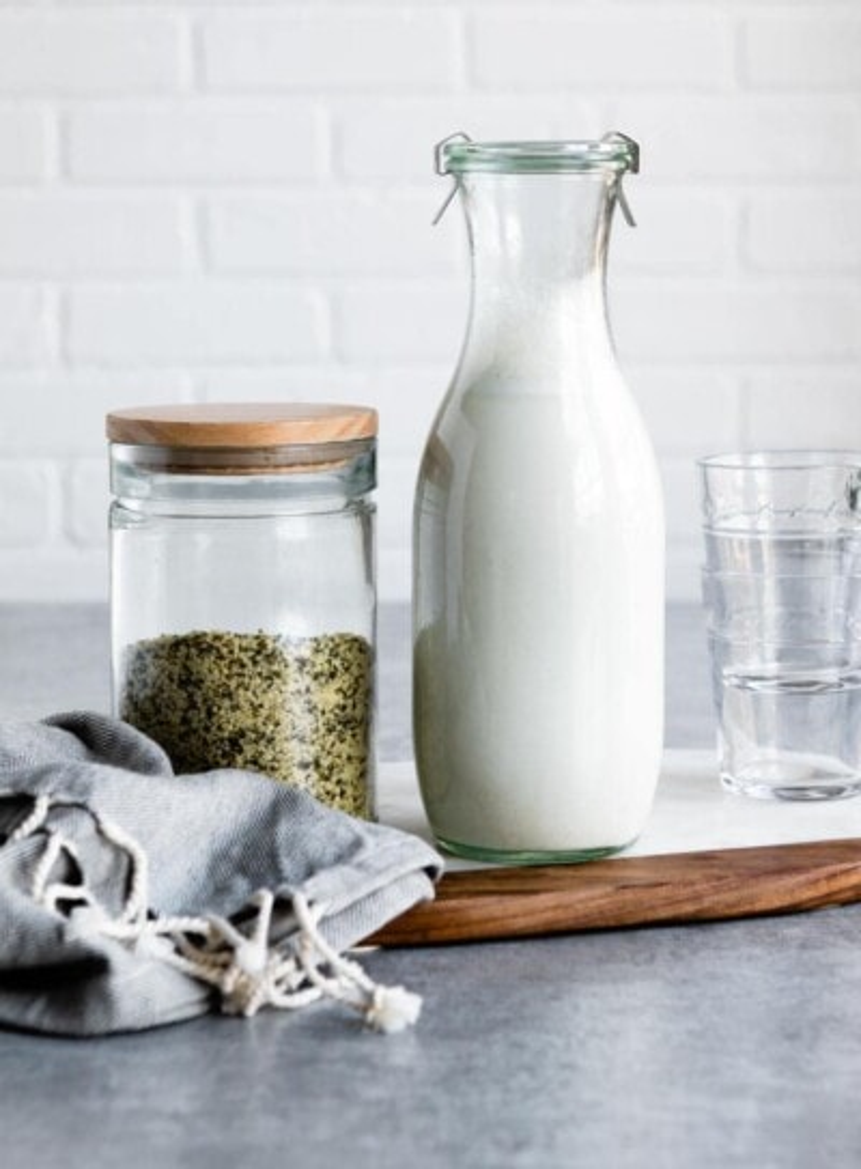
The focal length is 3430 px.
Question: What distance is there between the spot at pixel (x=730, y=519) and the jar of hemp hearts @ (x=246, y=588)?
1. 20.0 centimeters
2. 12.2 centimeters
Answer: 1

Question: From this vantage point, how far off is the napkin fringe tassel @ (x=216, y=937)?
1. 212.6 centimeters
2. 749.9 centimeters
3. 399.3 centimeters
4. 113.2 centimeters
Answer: 4

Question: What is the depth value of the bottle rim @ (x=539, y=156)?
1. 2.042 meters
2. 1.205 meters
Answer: 2

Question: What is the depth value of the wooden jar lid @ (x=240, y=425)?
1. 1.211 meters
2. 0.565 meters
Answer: 1

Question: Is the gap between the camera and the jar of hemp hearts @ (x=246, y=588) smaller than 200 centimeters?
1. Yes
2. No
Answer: 1

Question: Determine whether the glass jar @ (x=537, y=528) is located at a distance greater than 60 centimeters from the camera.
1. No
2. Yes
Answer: 2

